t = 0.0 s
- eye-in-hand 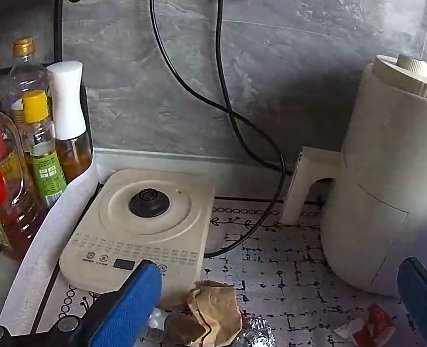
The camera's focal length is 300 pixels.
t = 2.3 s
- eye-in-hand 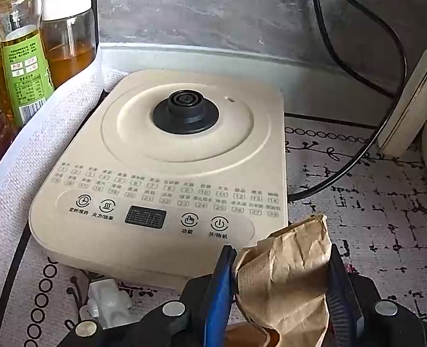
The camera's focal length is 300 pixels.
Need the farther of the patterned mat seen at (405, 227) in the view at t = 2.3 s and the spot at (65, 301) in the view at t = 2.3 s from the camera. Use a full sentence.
The more distant is the patterned mat seen at (405, 227) in the view at t = 2.3 s.
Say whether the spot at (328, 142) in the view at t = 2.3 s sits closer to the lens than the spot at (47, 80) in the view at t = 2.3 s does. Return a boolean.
False
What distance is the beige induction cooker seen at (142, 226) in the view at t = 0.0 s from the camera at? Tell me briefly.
Its depth is about 371 millimetres.
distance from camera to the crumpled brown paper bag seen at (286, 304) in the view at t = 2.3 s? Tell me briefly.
Roughly 103 millimetres from the viewpoint.
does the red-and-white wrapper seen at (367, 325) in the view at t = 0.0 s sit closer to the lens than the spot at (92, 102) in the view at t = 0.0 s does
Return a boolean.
True
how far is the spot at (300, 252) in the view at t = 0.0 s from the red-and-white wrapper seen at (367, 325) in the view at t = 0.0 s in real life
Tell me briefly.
roughly 138 millimetres
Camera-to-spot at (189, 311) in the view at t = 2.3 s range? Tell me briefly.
Depth: 82 millimetres.
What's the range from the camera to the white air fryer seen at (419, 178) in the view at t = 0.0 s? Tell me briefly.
It's 218 millimetres away.
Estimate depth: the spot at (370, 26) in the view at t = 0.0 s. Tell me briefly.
Depth: 343 millimetres.
